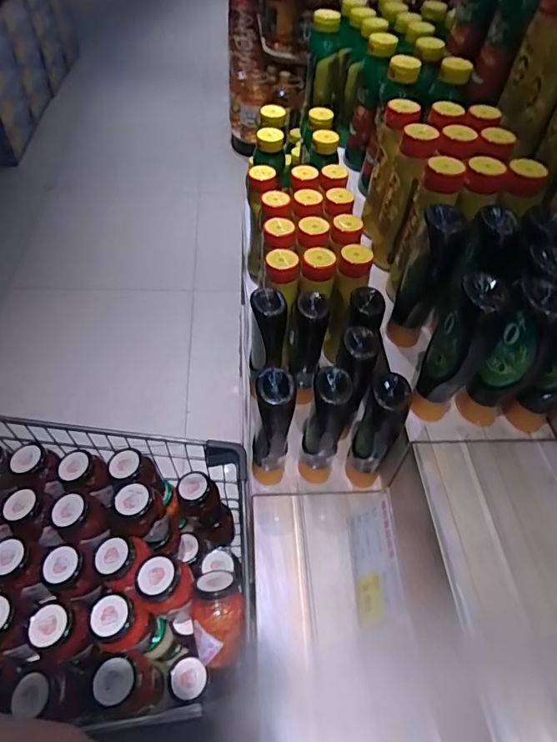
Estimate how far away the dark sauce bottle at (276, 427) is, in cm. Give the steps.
Edge pixels: (276, 367), (272, 485)
Real size ≈ 16.4 cm
Size in the image = √((276 − 272)² + (485 − 367)²) = 118 px
Focal length ≈ 480 px
Depth = focal length × real size / size in the image = 480 × 16.4 / 118 = 66.7 cm
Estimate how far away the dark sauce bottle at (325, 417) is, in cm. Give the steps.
Edge pixels: (337, 367), (312, 483)
Real size ≈ 16.7 cm
Size in the image = √((337 − 312)² + (483 − 367)²) = 119 px
Depth = focal length × real size / size in the image = 480 × 16.7 / 119 = 67.4 cm
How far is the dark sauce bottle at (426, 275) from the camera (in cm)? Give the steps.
Edge pixels: (451, 205), (400, 346)
Real size ≈ 20.6 cm
Size in the image = √((451 − 400)² + (346 − 205)²) = 150 px
Depth = focal length × real size / size in the image = 480 × 20.6 / 150 = 65.9 cm
